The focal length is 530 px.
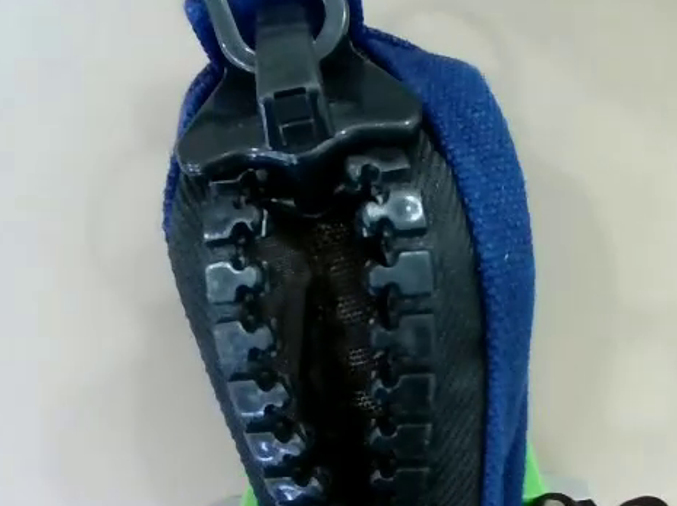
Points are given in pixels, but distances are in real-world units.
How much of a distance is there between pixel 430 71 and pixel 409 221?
26 mm

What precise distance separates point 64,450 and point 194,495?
0.053 m

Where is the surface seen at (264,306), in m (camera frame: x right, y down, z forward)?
(-0.010, 0.007, 0.071)

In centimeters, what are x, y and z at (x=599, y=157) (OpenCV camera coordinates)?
(8.4, -3.3, 15.6)

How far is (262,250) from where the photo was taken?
7.3 centimetres

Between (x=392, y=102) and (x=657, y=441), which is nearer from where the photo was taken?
(x=392, y=102)

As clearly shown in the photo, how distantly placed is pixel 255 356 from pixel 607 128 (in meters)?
0.141

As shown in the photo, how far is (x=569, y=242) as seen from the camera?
0.530 ft

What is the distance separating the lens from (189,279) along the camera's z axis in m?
0.071

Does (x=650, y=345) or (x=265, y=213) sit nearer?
(x=265, y=213)

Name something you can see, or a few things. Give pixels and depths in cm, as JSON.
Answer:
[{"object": "pouch", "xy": [358, 304], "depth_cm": 7.3}]

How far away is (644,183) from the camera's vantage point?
158 millimetres

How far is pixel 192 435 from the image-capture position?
171 millimetres

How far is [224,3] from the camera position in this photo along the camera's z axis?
2.99 inches

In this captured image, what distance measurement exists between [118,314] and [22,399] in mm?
57

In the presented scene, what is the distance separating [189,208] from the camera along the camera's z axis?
0.072m

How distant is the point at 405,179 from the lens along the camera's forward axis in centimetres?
6.8

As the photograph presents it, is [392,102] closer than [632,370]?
Yes
